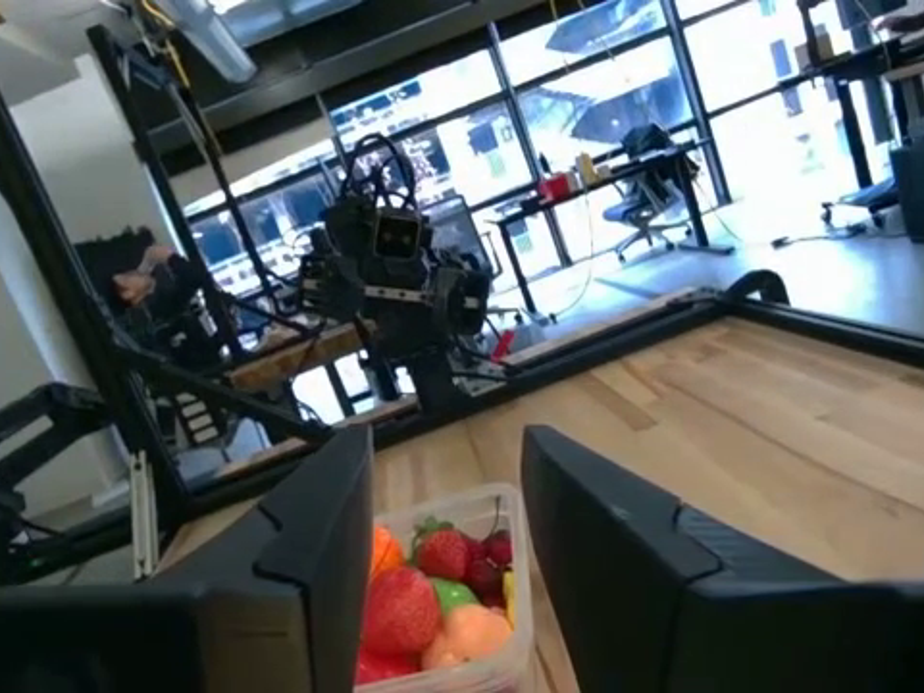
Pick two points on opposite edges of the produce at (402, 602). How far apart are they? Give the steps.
Physical size ≈ 4.3 cm
Opposite edges: (402, 566), (402, 653)
Size in pixels = 653 - 566 = 87 px
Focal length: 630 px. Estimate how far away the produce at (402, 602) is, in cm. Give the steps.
Depth = focal length × physical size / size in pixels = 630 × 4.3 / 87 = 31.1 cm
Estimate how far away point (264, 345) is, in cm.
198.9
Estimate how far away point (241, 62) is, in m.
4.18
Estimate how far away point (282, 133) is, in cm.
446.0
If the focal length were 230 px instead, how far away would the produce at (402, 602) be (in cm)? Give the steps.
Depth = focal length × physical size / size in pixels = 230 × 4.3 / 87 = 11.4 cm
